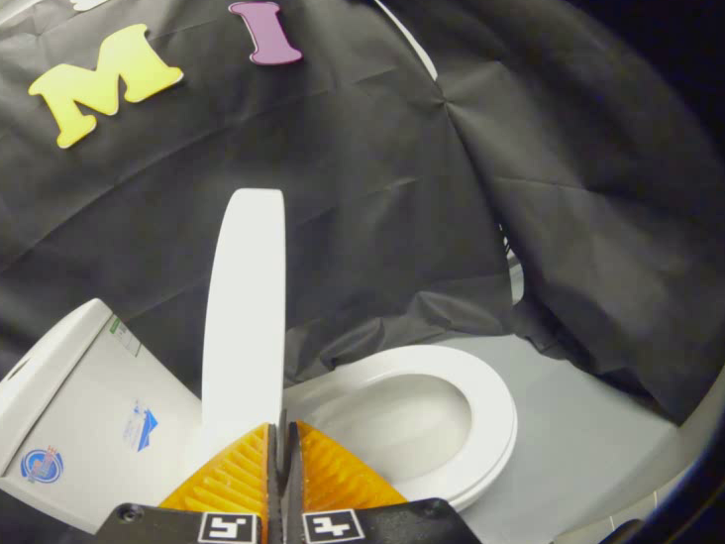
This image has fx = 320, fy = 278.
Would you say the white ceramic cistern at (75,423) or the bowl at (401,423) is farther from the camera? bowl
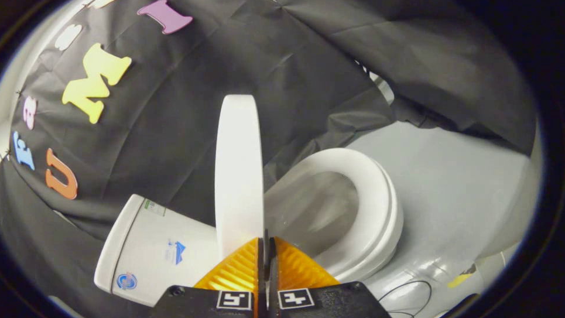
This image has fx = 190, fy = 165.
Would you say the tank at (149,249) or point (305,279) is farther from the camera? tank at (149,249)
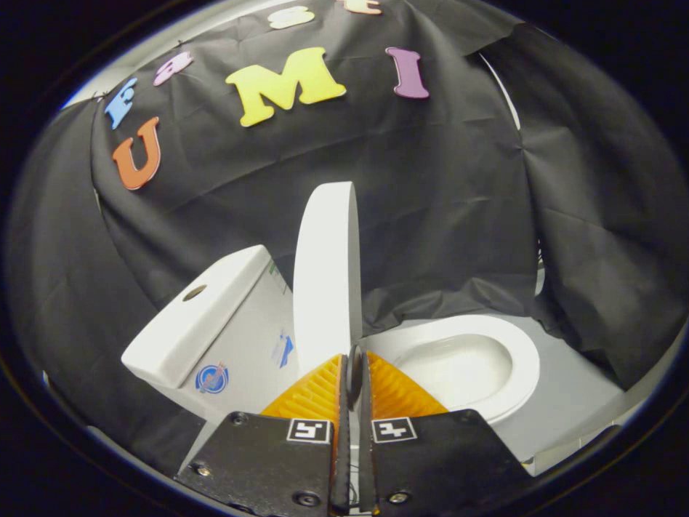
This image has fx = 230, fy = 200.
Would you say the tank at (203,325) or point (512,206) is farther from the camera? point (512,206)
